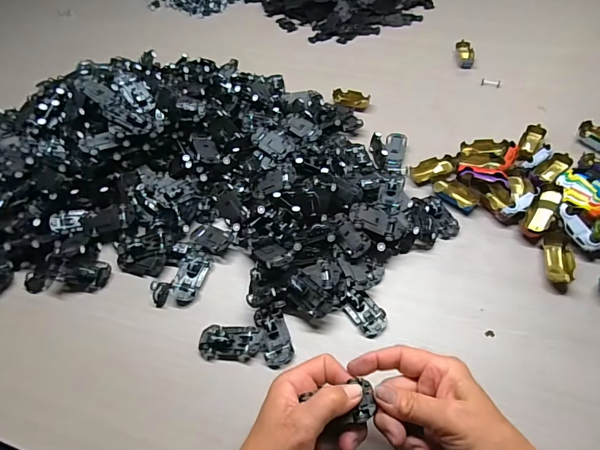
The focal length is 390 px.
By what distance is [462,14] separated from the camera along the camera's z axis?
787 millimetres

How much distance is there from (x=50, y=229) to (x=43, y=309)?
0.322 ft

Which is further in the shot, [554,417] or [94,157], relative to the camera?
[94,157]

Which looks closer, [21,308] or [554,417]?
[554,417]

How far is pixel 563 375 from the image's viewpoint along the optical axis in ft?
1.147

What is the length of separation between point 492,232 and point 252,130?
13.77 inches

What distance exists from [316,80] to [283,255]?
1.375 ft

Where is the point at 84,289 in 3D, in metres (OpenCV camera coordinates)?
(-0.247, 0.074, 0.474)

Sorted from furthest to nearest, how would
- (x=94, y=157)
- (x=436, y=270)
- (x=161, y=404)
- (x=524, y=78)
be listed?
1. (x=524, y=78)
2. (x=94, y=157)
3. (x=436, y=270)
4. (x=161, y=404)

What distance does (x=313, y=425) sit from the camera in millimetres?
270

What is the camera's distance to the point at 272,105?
0.603 m

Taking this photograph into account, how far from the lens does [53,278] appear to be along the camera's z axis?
1.553ft

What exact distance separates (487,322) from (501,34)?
0.620 meters

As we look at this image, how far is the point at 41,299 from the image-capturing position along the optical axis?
1.583 feet

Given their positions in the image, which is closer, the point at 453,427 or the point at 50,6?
the point at 453,427

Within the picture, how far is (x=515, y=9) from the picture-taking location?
2.533 ft

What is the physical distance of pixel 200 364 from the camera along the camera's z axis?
40.5 centimetres

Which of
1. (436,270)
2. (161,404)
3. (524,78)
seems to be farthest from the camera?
(524,78)

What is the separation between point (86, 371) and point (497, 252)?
47.1 cm

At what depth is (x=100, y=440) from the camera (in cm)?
38.2

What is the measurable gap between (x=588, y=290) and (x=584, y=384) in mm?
107

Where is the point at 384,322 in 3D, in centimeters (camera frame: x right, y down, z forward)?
(9.0, 10.2, 39.9)

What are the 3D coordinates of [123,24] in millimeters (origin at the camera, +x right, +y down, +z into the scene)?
(-395, -454, 914)
